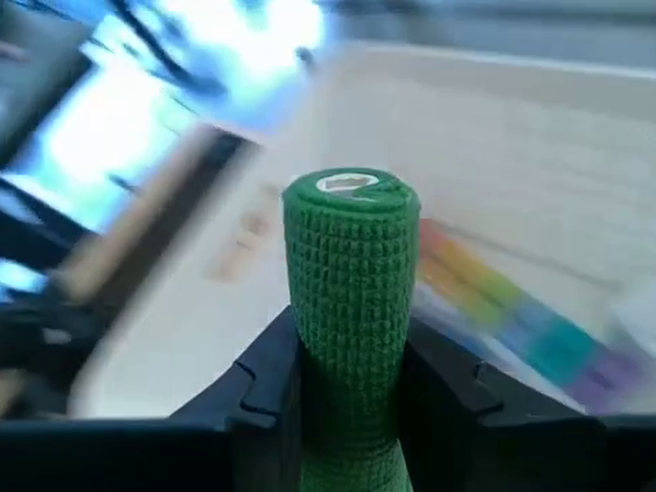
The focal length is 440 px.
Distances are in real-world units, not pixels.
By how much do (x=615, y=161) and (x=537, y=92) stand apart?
6.2cm

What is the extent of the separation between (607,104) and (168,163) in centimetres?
61.7

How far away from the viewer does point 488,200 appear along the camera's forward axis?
1.205ft

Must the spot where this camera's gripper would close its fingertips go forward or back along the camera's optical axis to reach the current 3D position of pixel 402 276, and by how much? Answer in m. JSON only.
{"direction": "back", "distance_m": 0.032}

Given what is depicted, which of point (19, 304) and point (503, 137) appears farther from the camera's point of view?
point (19, 304)

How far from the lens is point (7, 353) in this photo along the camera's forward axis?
1.562 ft

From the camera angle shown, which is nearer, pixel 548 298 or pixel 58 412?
pixel 548 298

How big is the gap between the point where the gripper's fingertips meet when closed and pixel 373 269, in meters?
0.039

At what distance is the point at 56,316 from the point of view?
568 millimetres

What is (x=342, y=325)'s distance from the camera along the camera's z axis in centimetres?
7.7

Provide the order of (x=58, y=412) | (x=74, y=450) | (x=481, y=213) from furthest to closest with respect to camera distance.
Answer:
(x=58, y=412) > (x=481, y=213) > (x=74, y=450)

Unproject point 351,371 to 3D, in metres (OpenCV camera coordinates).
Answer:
(0.004, 0.022, 0.079)

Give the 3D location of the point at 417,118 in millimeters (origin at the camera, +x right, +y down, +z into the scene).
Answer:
(66, -95, 333)

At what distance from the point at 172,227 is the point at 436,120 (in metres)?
0.427

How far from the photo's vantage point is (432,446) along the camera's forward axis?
2.91 inches

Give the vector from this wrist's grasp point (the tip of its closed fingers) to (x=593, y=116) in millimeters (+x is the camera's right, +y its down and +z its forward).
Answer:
(139, -90, 138)

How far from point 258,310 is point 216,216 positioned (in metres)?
0.076

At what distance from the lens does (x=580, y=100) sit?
24.3 centimetres

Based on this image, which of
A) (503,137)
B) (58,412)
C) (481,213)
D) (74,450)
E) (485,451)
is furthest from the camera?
(58,412)

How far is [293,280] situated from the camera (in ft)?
0.268

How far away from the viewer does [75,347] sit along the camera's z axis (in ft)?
1.818

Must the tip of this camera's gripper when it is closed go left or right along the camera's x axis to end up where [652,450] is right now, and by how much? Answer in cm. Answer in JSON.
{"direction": "right", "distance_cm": 2.1}

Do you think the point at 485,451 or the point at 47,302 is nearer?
the point at 485,451

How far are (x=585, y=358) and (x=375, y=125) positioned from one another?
24.0 cm

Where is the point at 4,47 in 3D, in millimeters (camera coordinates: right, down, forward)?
(-640, -394, 845)

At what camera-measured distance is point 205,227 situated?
0.296m

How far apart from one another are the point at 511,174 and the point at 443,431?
0.959ft
